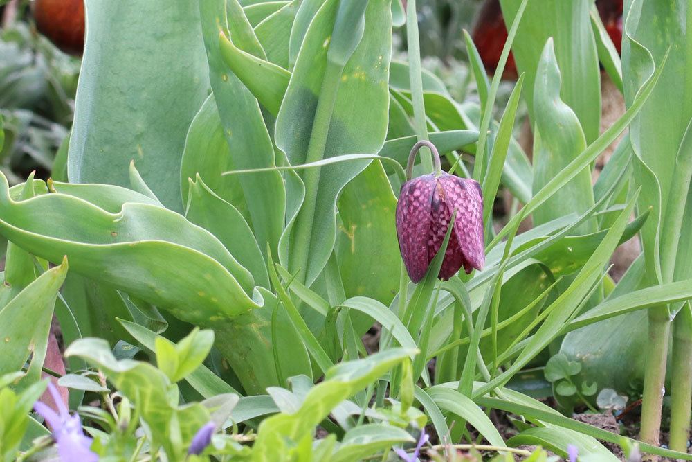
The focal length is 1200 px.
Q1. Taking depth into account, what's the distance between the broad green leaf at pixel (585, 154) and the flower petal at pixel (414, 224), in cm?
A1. 7.2 centimeters

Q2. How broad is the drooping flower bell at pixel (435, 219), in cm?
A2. 3.1 centimeters

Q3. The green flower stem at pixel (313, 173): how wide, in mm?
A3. 6 millimeters

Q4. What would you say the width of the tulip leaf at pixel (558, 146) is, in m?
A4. 0.023 meters

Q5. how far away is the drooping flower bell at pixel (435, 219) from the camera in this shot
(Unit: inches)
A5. 16.6 inches

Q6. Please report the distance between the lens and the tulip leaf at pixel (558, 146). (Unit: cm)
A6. 53.7 centimeters

